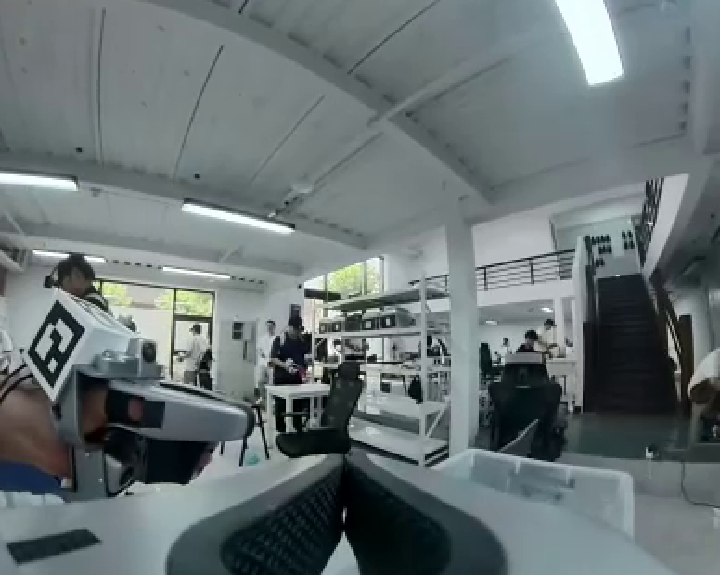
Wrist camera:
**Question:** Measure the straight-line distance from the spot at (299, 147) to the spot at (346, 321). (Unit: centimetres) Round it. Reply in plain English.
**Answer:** That's roughly 223 centimeters.

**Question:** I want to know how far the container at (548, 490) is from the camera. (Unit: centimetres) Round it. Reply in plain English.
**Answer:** I'd say 51 centimeters.

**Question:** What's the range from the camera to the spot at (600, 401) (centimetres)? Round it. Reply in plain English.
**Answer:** Maybe 316 centimeters.

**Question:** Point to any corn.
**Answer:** I don't see any corn in this image.

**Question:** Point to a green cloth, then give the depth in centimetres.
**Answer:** I can't spot any green cloth.

